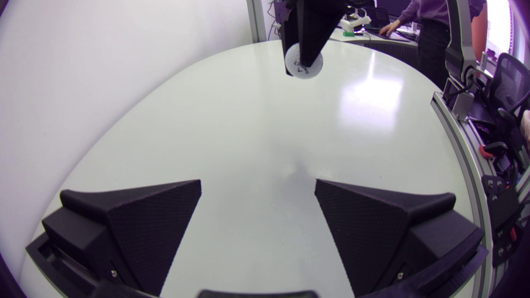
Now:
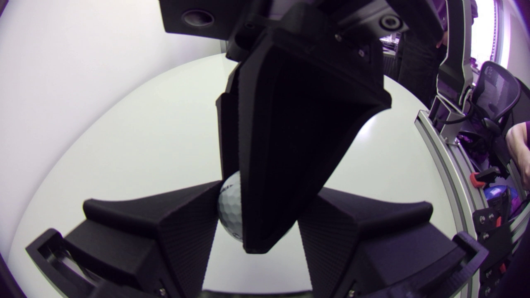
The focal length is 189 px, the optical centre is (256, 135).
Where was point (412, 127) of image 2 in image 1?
[428, 107]
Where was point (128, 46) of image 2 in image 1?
[164, 38]
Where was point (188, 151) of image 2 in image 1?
[235, 123]
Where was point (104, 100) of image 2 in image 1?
[143, 86]
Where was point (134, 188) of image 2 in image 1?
[186, 154]
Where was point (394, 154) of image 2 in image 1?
[412, 128]
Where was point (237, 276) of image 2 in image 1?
[285, 218]
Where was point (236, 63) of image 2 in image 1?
[268, 53]
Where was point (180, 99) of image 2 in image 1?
[220, 83]
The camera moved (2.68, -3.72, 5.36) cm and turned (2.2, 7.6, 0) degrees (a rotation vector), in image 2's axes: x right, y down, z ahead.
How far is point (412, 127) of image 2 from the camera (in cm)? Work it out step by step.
Match in image 1: (428, 107)
Lens distortion: too large to triangulate
Estimated depth: about 32.2 cm
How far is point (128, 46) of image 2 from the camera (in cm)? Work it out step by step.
Match in image 1: (164, 38)
Lens distortion: too large to triangulate
Estimated depth: about 50.8 cm
